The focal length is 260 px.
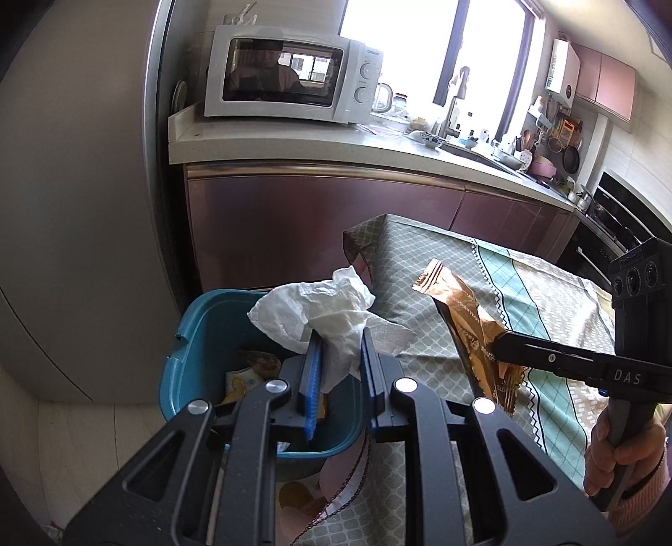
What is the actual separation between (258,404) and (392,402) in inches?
1.60

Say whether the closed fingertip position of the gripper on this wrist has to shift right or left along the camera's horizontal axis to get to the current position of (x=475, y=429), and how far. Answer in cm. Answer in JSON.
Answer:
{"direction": "right", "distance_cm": 3.8}

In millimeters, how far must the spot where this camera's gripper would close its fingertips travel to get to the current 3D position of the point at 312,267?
528

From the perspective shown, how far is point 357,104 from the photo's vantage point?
0.60 m

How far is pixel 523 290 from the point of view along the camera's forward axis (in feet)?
1.14

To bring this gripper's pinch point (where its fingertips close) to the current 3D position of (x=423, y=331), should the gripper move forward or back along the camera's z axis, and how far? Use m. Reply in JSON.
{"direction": "forward", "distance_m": 0.110}

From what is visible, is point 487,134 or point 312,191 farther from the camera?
point 487,134

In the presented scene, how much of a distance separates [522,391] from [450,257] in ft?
0.74

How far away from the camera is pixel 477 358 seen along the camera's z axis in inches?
5.34

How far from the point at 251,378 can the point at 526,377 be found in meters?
0.37

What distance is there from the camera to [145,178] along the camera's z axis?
27.6 centimetres

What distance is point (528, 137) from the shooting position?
130.1 centimetres

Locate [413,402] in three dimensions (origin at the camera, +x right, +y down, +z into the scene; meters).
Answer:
(0.022, 0.039, 0.068)

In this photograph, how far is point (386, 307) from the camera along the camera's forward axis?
0.877ft

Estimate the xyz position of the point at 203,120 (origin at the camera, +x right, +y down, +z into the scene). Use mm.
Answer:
(-320, -356, 473)

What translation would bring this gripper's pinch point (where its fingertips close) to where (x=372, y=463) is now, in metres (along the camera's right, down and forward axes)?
(0.026, 0.116, 0.029)

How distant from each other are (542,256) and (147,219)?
81.30 inches

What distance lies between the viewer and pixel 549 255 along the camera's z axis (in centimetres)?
144.3

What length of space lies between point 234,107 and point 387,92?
641 millimetres

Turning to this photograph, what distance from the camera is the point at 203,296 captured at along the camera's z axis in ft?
0.92

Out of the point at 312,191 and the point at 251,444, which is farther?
the point at 312,191

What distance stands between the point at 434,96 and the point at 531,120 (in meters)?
0.89

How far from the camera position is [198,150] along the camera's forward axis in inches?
14.11

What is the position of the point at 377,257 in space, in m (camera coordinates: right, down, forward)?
(0.054, -0.019, 0.361)

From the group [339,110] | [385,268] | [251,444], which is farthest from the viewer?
[339,110]

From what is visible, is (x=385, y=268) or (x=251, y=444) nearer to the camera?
(x=251, y=444)

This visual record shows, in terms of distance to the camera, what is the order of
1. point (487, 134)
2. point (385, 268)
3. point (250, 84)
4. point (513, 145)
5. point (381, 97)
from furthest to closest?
1. point (513, 145)
2. point (487, 134)
3. point (381, 97)
4. point (250, 84)
5. point (385, 268)
